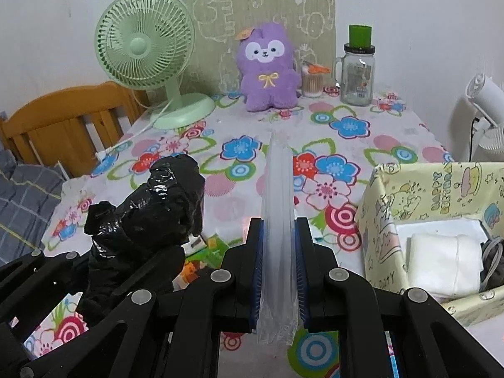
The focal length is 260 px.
Not the length, the width: how wide is the purple plush toy at (264, 59)? Answer in centimeters. Digits only. -> 12.3
What's the as-the-crow-flies distance from the yellow cartoon-print bin at (488, 192) to the purple plush toy at (264, 59)? Answer in centimeters. Digits only. -> 50.1
